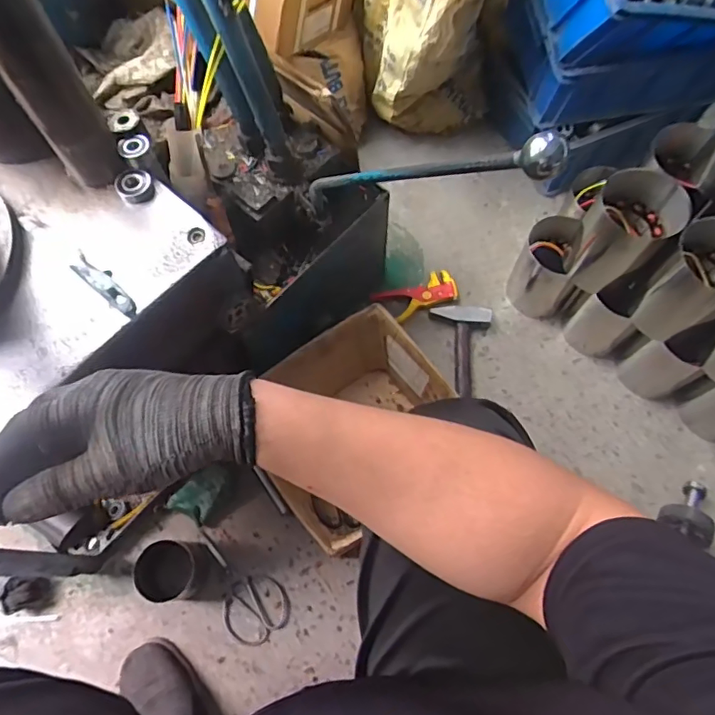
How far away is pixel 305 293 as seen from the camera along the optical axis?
818 mm

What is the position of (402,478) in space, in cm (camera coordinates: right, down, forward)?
(2.9, 7.9, 34.7)

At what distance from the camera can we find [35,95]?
514 millimetres

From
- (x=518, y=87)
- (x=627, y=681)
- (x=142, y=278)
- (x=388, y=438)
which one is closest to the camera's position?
(x=627, y=681)

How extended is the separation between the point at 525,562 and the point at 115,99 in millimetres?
789

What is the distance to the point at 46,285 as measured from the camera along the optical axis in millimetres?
573

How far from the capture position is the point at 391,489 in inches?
13.74

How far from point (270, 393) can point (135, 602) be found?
72.2 cm

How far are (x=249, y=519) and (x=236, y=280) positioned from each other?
1.541 feet

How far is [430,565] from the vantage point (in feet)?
1.199

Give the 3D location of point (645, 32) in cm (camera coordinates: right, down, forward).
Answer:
(47.3, -53.3, 87.4)

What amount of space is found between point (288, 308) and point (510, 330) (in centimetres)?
47.7

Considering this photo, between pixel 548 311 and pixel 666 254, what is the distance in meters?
0.286

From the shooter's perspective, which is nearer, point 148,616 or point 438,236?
point 148,616

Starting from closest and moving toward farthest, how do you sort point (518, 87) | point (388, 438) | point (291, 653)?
point (388, 438)
point (291, 653)
point (518, 87)

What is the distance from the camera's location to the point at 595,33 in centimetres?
81.6

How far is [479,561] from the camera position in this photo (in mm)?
345

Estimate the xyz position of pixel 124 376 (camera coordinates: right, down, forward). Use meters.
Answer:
(-0.151, 0.012, 0.346)

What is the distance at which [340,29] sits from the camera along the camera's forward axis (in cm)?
111.3

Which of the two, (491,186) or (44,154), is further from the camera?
(491,186)

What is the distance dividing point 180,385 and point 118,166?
0.394 m

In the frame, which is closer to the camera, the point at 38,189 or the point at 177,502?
the point at 38,189

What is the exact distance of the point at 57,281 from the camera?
57.4 cm
